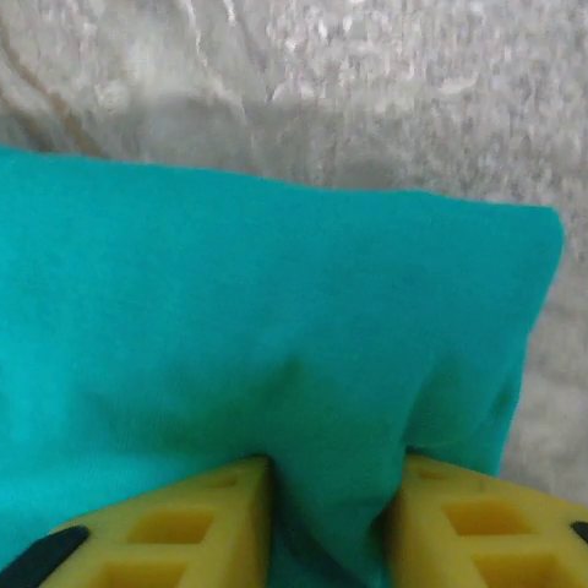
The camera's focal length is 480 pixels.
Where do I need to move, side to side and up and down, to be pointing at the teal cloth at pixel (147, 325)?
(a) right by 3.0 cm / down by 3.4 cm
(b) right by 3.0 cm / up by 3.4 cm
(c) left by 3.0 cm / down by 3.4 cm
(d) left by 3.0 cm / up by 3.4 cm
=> (d) left by 3.0 cm / up by 3.4 cm
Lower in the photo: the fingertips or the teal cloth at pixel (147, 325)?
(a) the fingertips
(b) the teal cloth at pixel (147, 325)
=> (a) the fingertips
